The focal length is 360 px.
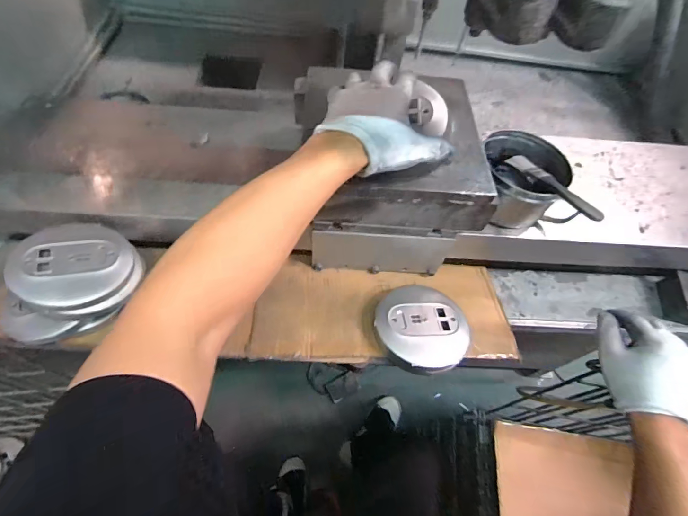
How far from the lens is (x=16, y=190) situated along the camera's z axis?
524 mm

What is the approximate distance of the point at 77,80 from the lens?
0.81 m

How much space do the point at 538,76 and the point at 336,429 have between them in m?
1.18

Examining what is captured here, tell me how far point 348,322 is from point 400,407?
0.72 meters

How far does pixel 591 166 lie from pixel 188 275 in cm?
71.1

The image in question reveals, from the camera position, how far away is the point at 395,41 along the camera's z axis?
0.78m

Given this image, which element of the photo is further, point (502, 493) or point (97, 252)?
point (502, 493)

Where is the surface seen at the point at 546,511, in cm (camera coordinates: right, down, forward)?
(34.7, 43.4, 62.1)

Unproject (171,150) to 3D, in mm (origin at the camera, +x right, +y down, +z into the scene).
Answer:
(-277, -173, 580)

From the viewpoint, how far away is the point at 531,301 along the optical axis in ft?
2.08

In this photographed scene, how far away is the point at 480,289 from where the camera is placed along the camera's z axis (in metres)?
0.61

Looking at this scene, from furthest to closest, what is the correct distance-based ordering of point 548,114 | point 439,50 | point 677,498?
point 439,50 → point 548,114 → point 677,498

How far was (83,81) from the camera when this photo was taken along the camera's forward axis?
2.676 ft

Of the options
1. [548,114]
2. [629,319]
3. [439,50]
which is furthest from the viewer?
[439,50]

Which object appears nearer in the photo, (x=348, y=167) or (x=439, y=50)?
(x=348, y=167)

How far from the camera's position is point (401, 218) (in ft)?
1.64

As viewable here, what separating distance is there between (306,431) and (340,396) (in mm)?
147

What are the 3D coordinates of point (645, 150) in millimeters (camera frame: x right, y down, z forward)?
(561, -200, 673)

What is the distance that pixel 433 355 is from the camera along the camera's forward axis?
484mm

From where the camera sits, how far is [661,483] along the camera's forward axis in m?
0.35

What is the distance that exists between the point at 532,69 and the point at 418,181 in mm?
810

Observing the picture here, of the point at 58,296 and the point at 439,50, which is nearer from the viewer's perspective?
the point at 58,296

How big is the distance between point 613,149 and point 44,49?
110.3 centimetres
